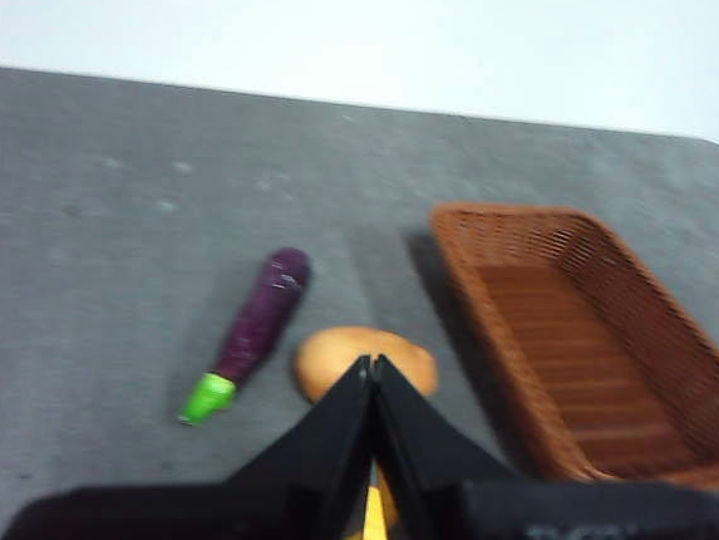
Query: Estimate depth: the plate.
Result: Plate not visible
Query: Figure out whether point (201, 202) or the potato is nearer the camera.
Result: The potato
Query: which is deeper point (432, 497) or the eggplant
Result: The eggplant
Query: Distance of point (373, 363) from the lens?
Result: 4.9 inches
